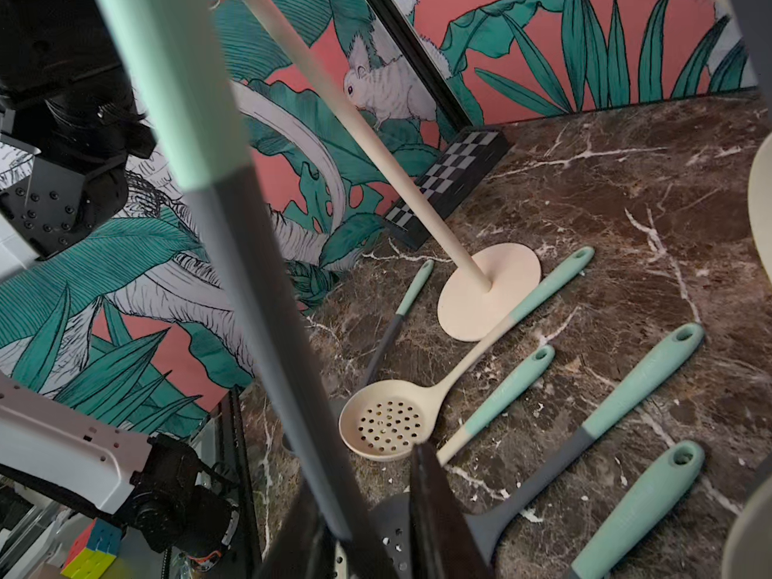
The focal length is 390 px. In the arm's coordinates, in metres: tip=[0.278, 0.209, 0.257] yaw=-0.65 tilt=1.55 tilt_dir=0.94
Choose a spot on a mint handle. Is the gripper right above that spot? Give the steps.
Mint handle: at (676, 346)
Where the gripper would land: below the image
Gap right in the image ≈ 0.111 m
Gap up in the image ≈ 0.165 m
Image right, in the arm's axes = (cos(yaw), sin(yaw)) = (cos(-0.65), sin(-0.65)) = (0.796, -0.605)
Image up, in the arm's axes = (-sin(yaw), cos(yaw)) = (0.605, 0.796)
Move = gap right * image right + gap up * image up = 0.111 * (0.796, -0.605) + 0.165 * (0.605, 0.796) = (0.188, 0.064) m
New position = tip + move = (0.278, 0.209) + (0.188, 0.064) = (0.466, 0.273) m
Distance to move = sqrt(0.188^2 + 0.064^2) = 0.199 m
Lined up (within 0.02 m)? 0.199 >= 0.02, so no
